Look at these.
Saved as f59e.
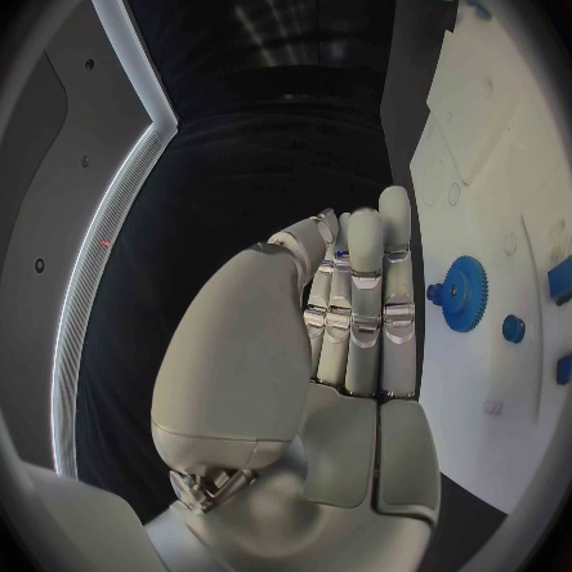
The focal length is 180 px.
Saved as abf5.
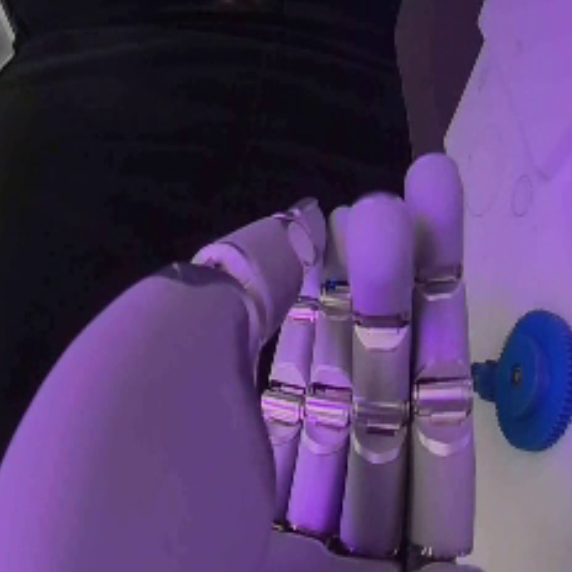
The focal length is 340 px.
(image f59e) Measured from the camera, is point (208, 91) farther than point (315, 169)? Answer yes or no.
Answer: yes
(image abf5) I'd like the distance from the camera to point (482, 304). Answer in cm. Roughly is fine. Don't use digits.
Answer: twenty-four centimetres
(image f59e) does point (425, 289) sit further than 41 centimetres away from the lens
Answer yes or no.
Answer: no
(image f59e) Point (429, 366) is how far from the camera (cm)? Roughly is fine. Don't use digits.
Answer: seventeen centimetres
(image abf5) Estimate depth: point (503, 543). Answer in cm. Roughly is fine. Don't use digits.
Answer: fifteen centimetres
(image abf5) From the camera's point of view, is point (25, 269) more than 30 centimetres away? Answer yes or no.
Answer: yes
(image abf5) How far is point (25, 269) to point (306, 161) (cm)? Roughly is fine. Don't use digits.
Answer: seventy centimetres
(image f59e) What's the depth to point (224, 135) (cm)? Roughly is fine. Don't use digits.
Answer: ninety centimetres
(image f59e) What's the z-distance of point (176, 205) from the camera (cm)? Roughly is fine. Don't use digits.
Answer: eighty-one centimetres
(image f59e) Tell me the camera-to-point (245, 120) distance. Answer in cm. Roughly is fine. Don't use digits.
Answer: ninety-one centimetres
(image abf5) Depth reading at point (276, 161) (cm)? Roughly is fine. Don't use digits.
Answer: seventy-nine centimetres
